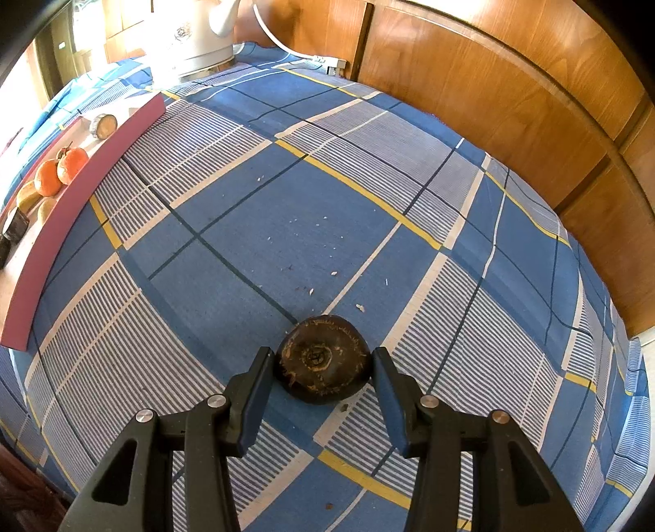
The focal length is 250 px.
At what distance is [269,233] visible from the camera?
0.158 metres

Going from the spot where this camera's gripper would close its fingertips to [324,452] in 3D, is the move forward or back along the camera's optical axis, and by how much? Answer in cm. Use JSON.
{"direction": "back", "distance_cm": 2.1}

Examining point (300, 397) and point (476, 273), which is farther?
point (476, 273)

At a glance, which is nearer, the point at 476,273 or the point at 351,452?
the point at 351,452

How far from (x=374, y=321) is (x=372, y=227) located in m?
0.067

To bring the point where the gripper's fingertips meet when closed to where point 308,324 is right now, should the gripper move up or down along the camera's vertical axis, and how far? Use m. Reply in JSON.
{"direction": "up", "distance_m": 0.018}

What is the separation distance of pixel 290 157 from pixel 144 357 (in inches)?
7.18

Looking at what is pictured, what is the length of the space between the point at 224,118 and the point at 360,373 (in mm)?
262

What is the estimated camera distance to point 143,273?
0.432 feet

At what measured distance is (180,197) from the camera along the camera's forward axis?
0.159 m

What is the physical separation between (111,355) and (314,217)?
161 millimetres

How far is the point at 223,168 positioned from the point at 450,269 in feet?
0.630

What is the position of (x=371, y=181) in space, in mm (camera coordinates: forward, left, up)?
(191, -41, 86)

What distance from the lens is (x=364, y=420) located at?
0.389ft

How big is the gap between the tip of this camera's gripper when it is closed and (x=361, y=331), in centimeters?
2.6

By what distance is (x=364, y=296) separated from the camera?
14.9 centimetres

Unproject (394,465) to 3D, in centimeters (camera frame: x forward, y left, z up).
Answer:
(10.8, -4.0, -9.9)

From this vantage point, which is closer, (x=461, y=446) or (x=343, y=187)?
(x=461, y=446)

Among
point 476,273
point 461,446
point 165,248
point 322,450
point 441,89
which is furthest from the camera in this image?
point 441,89

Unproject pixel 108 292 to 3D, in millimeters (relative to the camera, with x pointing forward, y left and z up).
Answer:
(121, 139, -5)

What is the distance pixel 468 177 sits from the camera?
0.218m

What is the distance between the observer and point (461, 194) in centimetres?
20.3

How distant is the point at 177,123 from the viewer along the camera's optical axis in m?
0.194

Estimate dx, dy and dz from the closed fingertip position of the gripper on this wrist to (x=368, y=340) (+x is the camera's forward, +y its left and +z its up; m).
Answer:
(0.009, -0.025, 0.005)

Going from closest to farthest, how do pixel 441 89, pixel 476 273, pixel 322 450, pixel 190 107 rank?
pixel 322 450, pixel 476 273, pixel 190 107, pixel 441 89

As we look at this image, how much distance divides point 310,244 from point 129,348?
131mm

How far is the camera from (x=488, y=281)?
167mm
